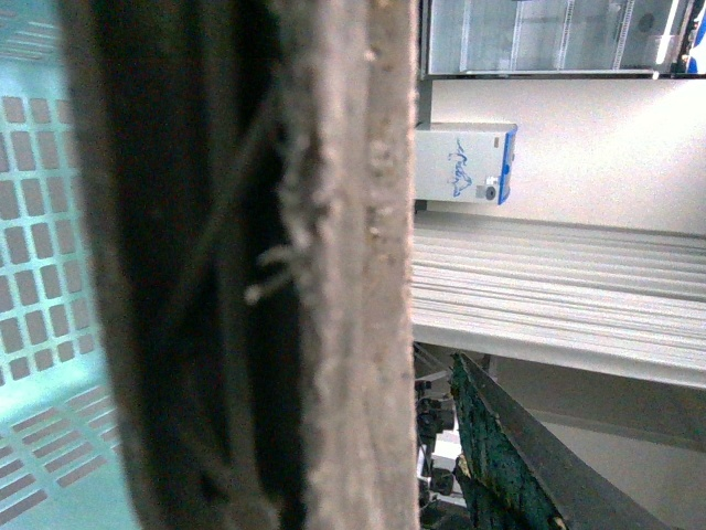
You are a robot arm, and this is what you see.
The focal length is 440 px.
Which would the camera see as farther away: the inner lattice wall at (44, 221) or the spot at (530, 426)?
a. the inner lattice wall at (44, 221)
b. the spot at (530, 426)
a. the inner lattice wall at (44, 221)
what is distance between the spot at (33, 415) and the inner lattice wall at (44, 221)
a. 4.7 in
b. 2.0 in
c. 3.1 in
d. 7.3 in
a. 4.7 in
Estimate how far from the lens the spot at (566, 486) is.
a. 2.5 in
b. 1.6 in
a. 2.5 in
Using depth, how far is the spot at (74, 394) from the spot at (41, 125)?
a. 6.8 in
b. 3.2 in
a. 6.8 in
